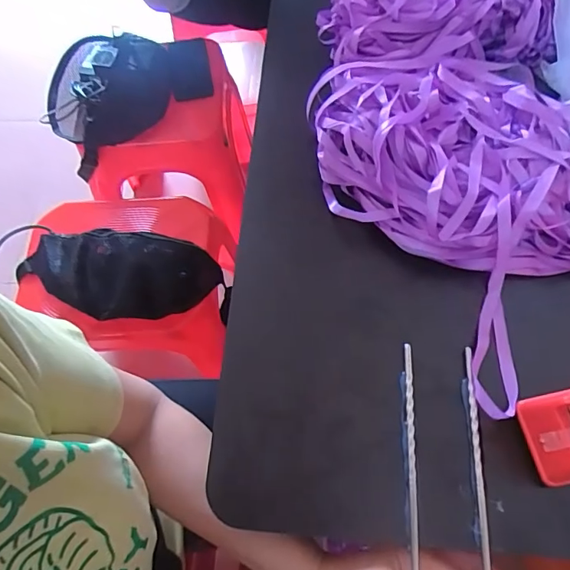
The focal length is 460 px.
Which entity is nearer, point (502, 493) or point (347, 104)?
point (502, 493)

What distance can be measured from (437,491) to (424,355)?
0.340 ft

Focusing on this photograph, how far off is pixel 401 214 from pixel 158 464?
0.998 feet

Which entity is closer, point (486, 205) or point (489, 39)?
point (486, 205)

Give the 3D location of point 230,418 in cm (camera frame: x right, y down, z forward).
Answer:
(-4.3, 10.6, 36.6)

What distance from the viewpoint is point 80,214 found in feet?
2.735

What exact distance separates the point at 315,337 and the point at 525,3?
43.5cm

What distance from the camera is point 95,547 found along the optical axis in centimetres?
27.9

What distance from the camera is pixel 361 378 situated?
1.235 feet

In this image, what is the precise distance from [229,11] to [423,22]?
2.321 feet

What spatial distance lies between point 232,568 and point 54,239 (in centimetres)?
81.8

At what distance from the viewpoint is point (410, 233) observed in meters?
0.412

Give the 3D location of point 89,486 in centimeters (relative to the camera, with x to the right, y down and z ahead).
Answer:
(-11.7, 12.0, 27.7)

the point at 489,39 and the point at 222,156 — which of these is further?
the point at 222,156

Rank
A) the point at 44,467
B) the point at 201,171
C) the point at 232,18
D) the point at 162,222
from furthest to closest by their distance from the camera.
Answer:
the point at 232,18
the point at 201,171
the point at 162,222
the point at 44,467

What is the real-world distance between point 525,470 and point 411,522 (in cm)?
9.7

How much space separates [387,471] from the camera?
0.340 meters

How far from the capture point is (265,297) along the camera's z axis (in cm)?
42.4

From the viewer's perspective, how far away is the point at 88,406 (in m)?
0.317

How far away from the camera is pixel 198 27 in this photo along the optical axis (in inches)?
43.96

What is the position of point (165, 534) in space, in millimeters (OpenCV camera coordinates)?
(-118, 246, 457)

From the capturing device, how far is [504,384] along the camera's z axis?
37.1 cm

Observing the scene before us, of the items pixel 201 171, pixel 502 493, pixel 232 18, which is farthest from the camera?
pixel 232 18
